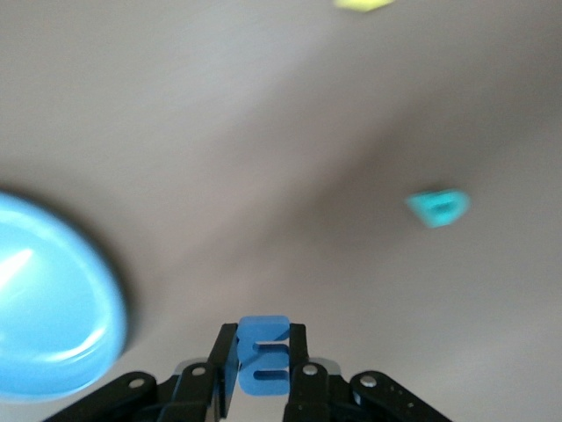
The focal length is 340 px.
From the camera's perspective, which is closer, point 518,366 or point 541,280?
point 541,280

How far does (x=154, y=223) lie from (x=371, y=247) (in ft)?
0.562

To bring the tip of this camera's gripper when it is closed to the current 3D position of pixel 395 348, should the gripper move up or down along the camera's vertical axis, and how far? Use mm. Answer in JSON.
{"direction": "down", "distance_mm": 57}

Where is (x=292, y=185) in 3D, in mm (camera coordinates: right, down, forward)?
(7, -21, 251)

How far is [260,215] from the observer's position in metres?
0.260

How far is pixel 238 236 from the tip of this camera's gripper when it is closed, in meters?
0.115

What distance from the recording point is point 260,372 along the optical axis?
153 millimetres

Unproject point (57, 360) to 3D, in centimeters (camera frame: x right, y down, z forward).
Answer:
(-20.6, 13.3, 30.8)

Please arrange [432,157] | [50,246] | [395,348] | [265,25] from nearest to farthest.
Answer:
[265,25] → [432,157] → [50,246] → [395,348]

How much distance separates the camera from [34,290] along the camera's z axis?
0.283 meters

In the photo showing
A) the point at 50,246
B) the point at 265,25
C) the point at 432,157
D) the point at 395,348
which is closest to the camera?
the point at 265,25

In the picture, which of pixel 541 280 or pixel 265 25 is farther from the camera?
pixel 541 280

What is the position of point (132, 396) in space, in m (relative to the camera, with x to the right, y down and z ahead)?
(-0.046, 0.055, 0.102)

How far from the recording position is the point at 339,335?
11.79 inches

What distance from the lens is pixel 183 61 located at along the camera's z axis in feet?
0.727

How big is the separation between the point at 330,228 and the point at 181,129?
131 mm

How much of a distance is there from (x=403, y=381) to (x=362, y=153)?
22.0 cm

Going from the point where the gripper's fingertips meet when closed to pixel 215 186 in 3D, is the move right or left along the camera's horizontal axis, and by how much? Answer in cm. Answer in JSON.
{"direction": "left", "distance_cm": 4.0}

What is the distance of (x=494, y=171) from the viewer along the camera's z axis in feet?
0.799

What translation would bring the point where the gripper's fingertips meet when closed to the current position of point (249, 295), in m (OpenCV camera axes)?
(-0.018, 0.006, 0.123)

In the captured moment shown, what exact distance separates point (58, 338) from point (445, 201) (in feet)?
1.132

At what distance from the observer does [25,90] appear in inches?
9.08

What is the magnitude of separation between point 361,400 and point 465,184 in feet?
0.647

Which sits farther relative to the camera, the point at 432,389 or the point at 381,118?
the point at 432,389

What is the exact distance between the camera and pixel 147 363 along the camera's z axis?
1.038ft

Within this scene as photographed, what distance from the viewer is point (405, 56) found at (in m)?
0.218

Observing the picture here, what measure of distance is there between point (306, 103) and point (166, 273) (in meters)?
0.174
